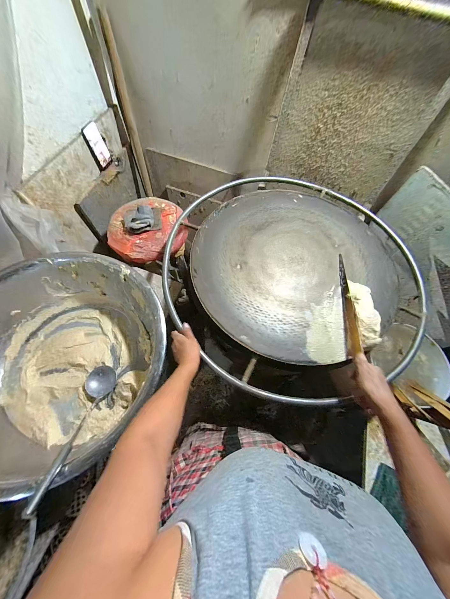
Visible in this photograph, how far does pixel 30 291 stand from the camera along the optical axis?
0.73 m

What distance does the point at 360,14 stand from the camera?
1.937 feet

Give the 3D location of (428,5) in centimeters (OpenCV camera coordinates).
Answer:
(49.7, -71.9, 54.5)

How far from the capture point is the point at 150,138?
1058 mm

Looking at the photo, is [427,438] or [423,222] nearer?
[427,438]

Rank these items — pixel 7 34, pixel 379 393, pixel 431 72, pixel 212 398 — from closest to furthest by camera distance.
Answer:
pixel 379 393
pixel 7 34
pixel 431 72
pixel 212 398

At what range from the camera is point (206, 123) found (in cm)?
95.7

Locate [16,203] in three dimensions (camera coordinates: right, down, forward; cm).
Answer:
(-65.8, -30.2, 70.3)

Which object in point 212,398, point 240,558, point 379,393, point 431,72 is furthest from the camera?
point 212,398

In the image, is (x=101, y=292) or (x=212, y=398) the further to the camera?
(x=212, y=398)

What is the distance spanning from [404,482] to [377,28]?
105.8cm

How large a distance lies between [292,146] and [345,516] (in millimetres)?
1095

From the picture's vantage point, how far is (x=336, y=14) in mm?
601

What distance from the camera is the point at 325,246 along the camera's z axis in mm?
725

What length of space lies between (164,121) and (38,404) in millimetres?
1195

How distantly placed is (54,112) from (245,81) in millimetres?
675

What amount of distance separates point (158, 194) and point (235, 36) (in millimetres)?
733

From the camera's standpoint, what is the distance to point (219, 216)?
76.5 cm

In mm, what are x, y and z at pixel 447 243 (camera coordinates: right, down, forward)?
(775, -196, 777)

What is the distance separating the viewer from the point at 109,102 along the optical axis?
94.0cm

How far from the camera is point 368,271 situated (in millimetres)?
695

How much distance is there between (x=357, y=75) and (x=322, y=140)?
0.621 feet

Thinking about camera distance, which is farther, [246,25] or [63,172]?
[63,172]
